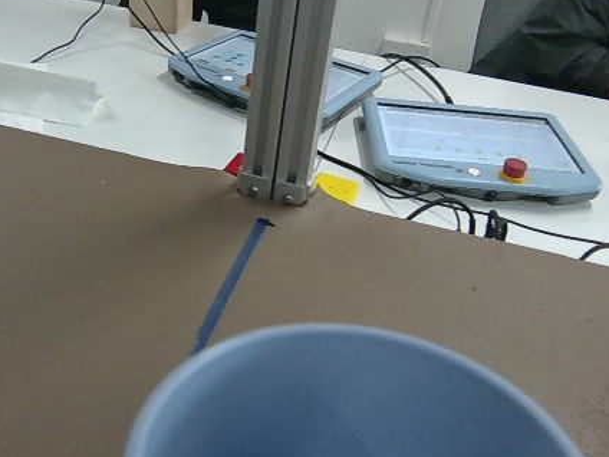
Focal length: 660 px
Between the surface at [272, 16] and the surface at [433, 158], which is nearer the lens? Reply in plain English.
Going with the surface at [272, 16].

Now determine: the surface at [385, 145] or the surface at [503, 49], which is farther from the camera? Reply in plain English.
The surface at [503, 49] is more distant.

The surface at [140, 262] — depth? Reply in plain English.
About 51.9 centimetres.

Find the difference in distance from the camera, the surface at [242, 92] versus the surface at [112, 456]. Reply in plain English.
Something like 58.1 centimetres.

